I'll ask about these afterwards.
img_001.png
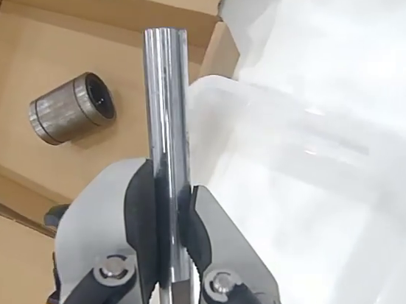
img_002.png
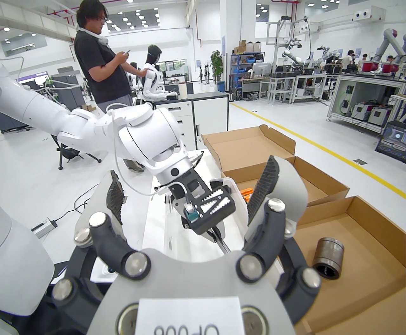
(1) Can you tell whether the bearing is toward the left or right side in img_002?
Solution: right
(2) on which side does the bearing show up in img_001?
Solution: left
